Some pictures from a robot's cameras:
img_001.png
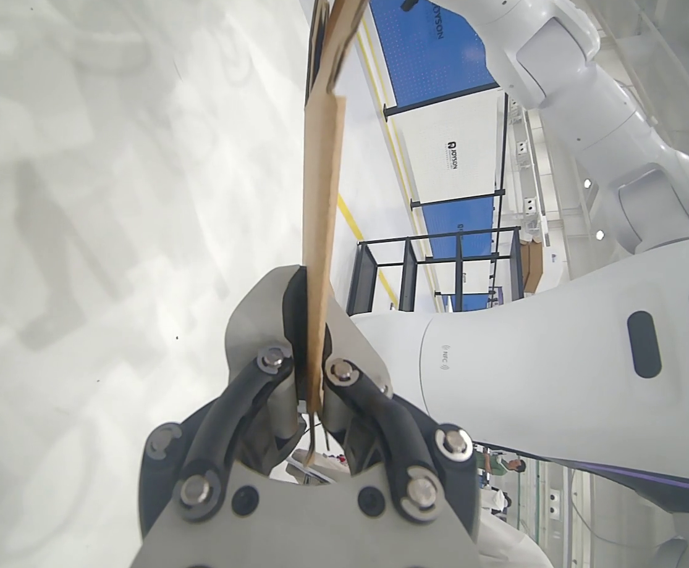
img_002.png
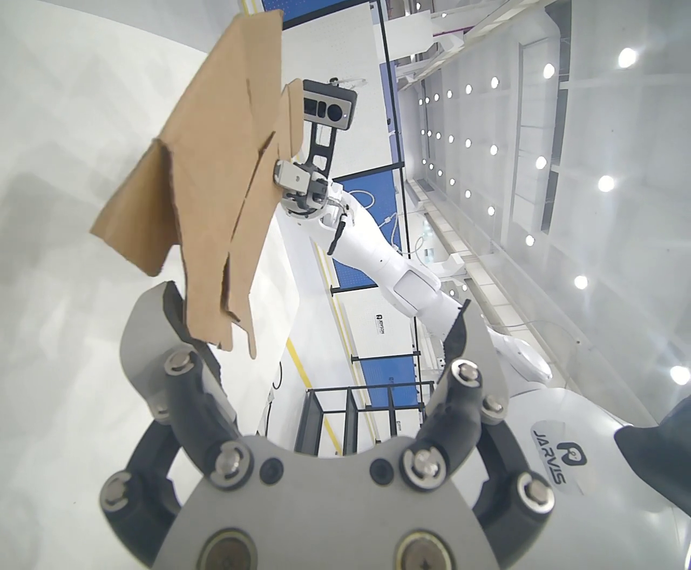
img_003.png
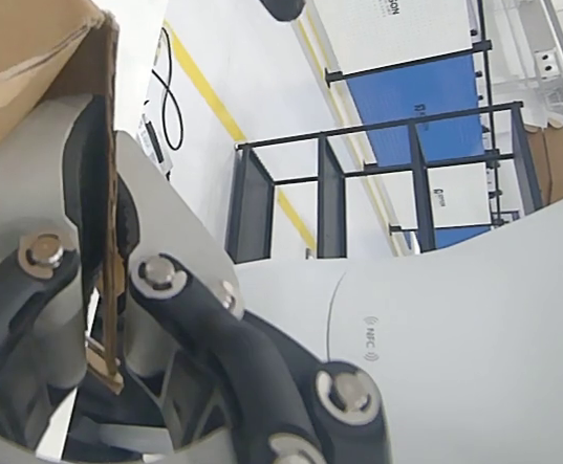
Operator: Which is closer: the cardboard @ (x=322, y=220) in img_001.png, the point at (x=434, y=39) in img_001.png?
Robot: cardboard @ (x=322, y=220) in img_001.png
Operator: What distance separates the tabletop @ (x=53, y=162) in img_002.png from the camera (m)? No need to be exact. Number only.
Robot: 0.2
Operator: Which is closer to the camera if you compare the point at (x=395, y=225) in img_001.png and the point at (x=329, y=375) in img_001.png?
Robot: point at (x=329, y=375) in img_001.png
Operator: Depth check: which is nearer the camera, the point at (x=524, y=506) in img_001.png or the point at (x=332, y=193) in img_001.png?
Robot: point at (x=332, y=193) in img_001.png
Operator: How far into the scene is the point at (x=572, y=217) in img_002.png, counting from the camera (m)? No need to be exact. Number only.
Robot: 3.2
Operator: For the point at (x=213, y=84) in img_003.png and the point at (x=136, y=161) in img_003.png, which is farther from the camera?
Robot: point at (x=213, y=84) in img_003.png
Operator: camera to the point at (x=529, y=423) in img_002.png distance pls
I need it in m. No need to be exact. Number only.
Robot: 0.4
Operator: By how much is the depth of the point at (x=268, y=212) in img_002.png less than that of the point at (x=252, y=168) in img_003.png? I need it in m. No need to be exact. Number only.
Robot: 2.1
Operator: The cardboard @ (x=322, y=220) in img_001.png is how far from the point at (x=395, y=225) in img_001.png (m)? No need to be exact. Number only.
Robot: 3.4
